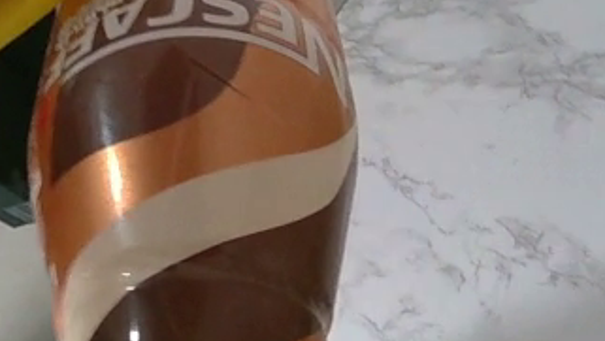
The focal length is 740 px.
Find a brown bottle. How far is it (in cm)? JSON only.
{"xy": [193, 153], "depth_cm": 9.8}
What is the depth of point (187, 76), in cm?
10.4
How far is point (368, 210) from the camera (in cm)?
61.8
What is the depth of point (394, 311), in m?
0.556
